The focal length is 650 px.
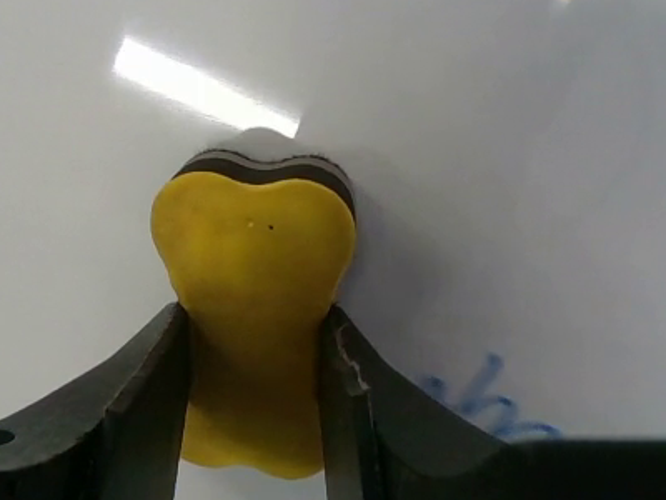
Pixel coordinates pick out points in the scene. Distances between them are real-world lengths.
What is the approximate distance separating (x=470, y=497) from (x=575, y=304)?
12.1 centimetres

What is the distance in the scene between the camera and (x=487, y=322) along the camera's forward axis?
15.9cm

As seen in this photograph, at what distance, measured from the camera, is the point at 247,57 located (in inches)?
5.34

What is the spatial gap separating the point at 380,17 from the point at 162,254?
2.56 inches

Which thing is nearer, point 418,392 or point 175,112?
point 418,392

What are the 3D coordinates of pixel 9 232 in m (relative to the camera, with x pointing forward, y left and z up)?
(0.160, 0.082, 0.004)

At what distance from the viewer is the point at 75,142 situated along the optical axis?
0.481 feet

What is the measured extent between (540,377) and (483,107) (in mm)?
69

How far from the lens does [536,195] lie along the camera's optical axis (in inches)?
5.77

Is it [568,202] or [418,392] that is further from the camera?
[568,202]

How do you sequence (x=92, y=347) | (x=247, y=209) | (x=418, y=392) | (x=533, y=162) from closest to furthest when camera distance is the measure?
(x=418, y=392), (x=247, y=209), (x=533, y=162), (x=92, y=347)

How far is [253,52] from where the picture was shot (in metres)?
0.14

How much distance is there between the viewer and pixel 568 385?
165 millimetres

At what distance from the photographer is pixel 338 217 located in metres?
0.12

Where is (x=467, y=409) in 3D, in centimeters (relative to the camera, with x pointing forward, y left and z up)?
(16.8, -3.4, -4.0)

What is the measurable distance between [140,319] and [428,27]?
0.325 feet

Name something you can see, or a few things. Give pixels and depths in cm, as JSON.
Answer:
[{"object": "yellow eraser", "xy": [250, 289], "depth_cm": 13.0}]

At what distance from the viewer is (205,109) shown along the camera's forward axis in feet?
0.46
